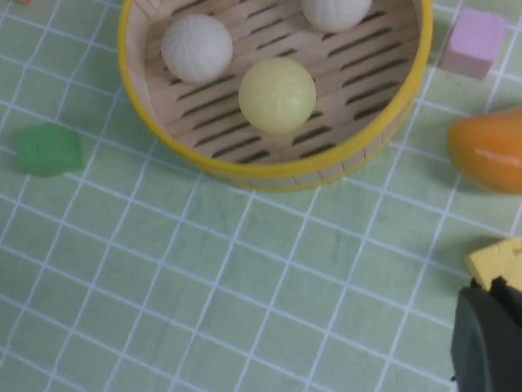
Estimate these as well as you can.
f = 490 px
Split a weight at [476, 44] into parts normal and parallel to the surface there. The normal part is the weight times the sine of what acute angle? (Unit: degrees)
roughly 87°

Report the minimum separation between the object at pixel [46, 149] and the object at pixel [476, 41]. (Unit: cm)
roughly 29.7 centimeters

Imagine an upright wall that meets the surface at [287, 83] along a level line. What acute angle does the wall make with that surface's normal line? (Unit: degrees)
roughly 17°

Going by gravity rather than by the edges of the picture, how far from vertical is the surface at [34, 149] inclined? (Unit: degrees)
roughly 88°

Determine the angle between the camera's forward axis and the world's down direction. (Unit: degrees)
roughly 16°

